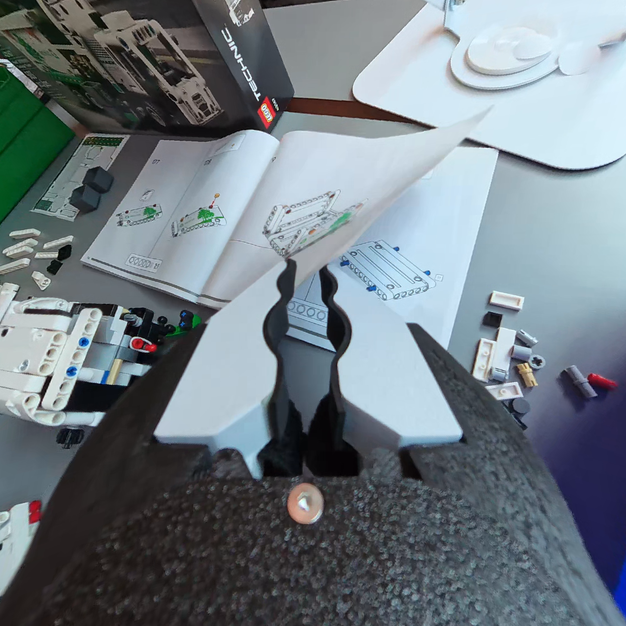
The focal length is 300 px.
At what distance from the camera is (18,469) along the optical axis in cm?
26.9

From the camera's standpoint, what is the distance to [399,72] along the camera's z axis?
267 millimetres

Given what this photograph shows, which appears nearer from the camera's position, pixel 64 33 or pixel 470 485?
pixel 470 485

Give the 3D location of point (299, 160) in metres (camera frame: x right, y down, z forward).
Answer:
(-0.012, -0.133, 0.253)

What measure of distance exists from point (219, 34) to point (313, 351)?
25.5 centimetres

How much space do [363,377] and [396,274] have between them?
14.4 centimetres

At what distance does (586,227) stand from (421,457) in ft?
0.662

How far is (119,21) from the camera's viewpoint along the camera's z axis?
236 millimetres

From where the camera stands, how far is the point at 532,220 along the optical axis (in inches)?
7.52

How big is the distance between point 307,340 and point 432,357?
0.446ft

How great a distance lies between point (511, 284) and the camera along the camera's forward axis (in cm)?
18.3

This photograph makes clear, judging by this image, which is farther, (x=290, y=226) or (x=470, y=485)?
(x=290, y=226)

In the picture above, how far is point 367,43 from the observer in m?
0.302

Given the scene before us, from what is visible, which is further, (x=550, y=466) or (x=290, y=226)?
(x=290, y=226)

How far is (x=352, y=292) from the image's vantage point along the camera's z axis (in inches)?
4.30

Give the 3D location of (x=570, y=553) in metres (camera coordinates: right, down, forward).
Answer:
(0.040, 0.037, 0.050)

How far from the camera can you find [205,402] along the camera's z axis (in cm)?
7.2
